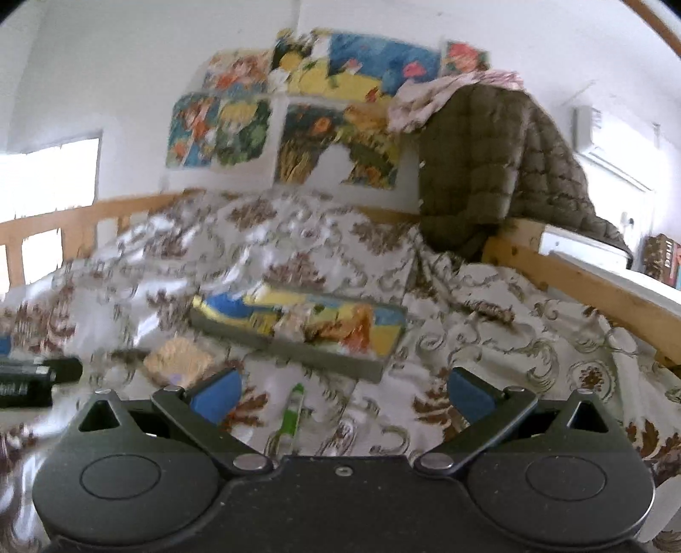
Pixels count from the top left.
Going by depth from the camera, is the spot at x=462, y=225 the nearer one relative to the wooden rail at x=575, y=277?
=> No
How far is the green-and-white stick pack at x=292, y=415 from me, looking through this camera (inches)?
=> 14.2
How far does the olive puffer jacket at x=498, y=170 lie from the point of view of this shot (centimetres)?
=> 77.9
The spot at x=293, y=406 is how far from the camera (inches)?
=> 14.8
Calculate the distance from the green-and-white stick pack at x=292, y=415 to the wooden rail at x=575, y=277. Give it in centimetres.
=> 55.0
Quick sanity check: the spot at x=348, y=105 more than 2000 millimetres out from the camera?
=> No
